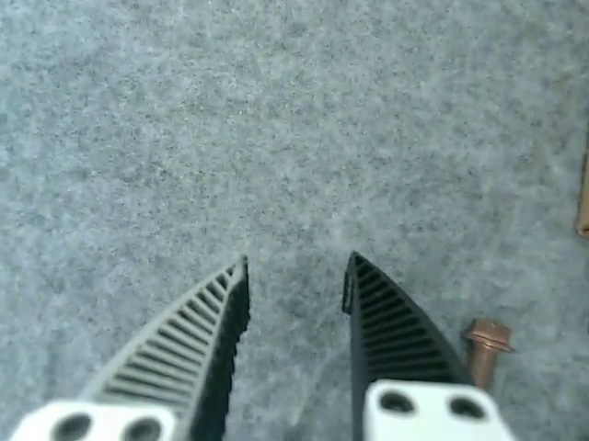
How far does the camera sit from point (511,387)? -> 174 mm
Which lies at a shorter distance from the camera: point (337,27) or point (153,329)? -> point (153,329)
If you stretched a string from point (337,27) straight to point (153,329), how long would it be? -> 168 mm
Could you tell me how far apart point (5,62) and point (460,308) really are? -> 227 mm
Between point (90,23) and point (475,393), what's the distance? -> 210 mm
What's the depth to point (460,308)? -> 179 mm
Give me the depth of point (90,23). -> 191 mm
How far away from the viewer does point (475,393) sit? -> 77 mm
